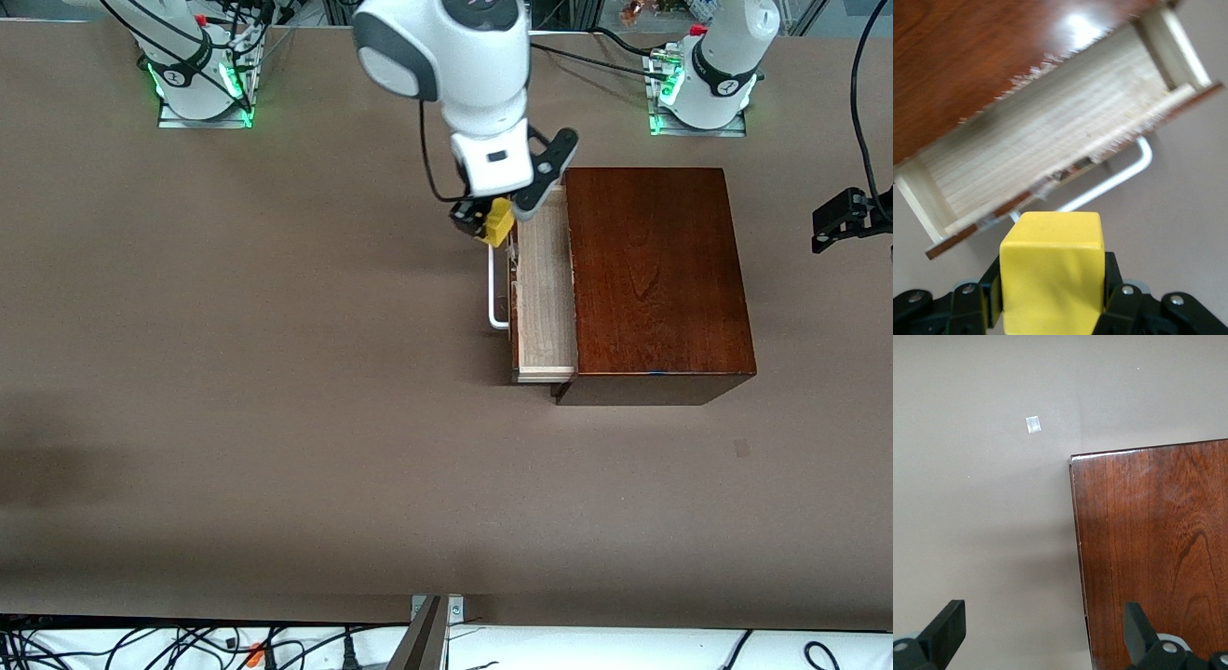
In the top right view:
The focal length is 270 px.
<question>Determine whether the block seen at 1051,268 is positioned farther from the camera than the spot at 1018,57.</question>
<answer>No</answer>
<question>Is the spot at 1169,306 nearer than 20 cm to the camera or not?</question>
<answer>Yes</answer>
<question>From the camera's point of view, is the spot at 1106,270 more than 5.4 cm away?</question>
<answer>Yes</answer>
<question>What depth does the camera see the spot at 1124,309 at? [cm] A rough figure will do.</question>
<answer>10 cm</answer>
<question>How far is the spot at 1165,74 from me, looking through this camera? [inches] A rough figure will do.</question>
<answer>12 in</answer>
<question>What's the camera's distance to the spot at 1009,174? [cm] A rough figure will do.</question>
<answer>32 cm</answer>
